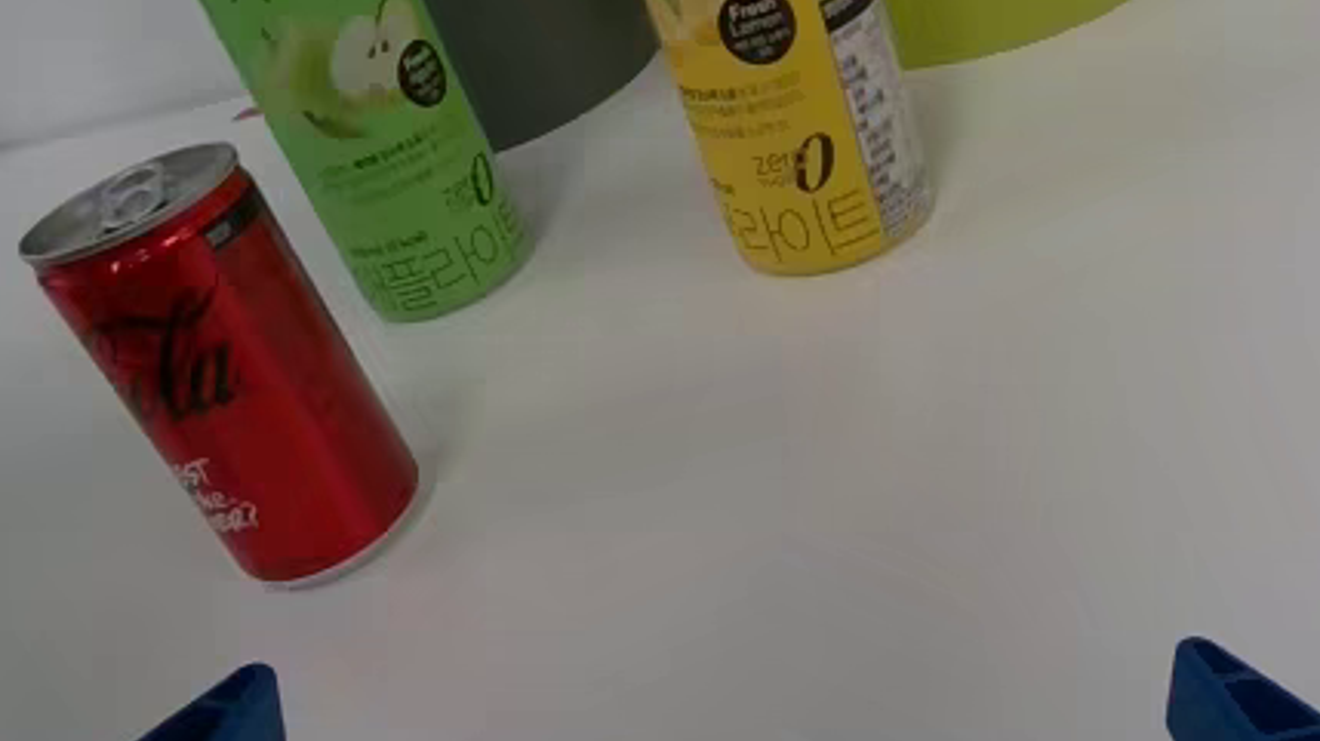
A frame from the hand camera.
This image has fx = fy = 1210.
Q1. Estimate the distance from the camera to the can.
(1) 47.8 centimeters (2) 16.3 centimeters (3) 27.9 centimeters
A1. 3

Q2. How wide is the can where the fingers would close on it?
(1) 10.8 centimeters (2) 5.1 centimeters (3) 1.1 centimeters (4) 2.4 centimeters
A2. 2

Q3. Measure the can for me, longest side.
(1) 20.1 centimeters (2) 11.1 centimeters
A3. 2

